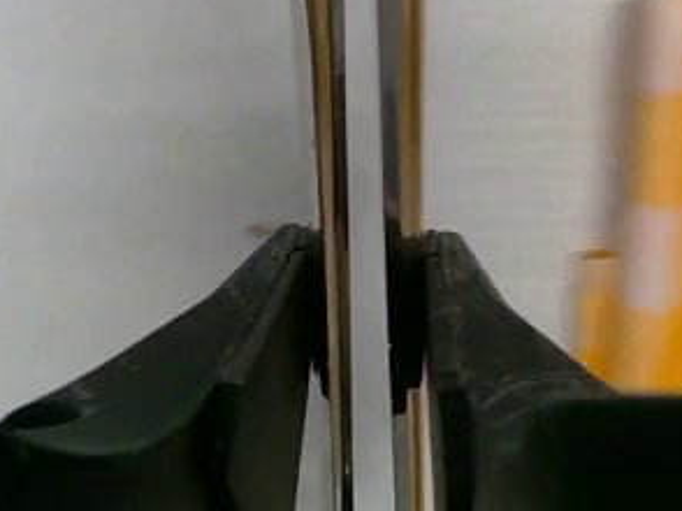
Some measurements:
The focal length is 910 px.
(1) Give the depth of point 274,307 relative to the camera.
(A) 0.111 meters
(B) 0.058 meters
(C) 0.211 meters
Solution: A
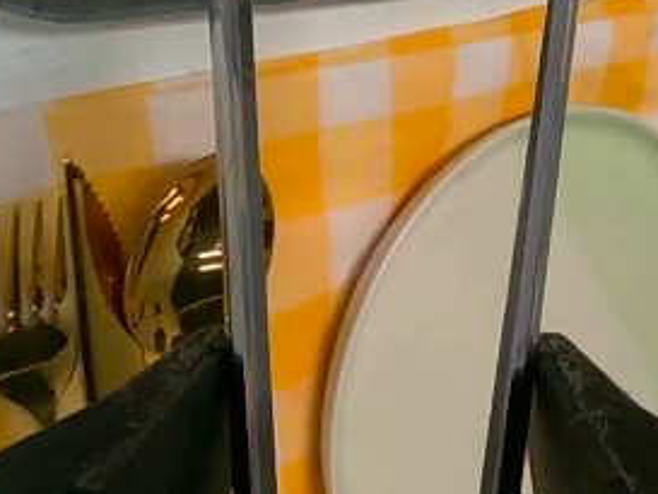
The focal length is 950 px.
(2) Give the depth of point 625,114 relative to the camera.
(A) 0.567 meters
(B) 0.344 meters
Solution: B
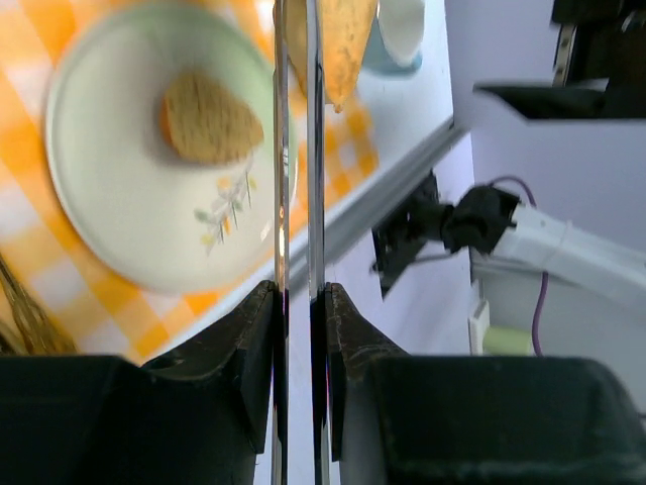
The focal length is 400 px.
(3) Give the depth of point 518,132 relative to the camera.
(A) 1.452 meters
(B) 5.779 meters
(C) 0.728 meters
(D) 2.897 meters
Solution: C
